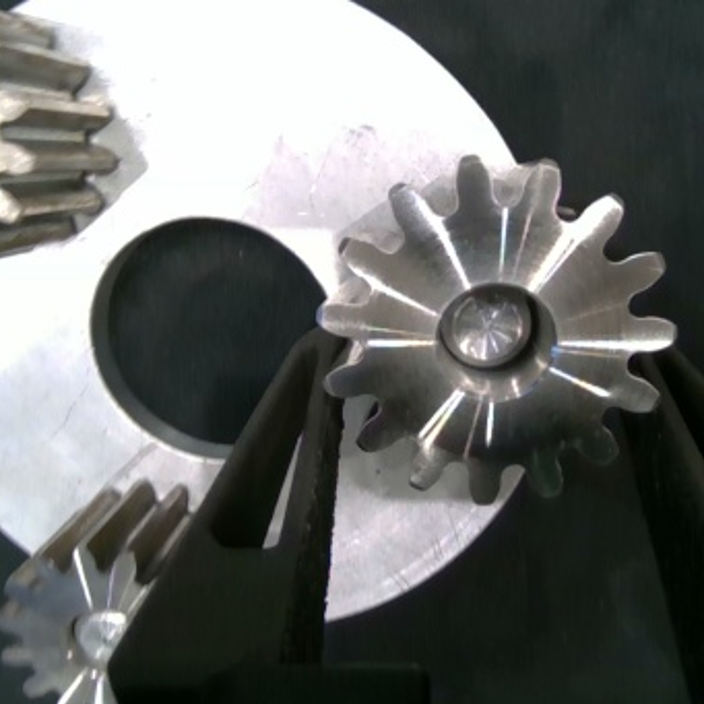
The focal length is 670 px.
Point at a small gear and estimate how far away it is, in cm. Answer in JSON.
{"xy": [492, 327], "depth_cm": 9.4}
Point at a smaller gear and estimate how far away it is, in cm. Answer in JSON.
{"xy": [79, 589], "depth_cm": 12.0}
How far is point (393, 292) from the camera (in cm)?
9.2
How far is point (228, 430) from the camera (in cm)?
14.7
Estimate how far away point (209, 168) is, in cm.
12.7
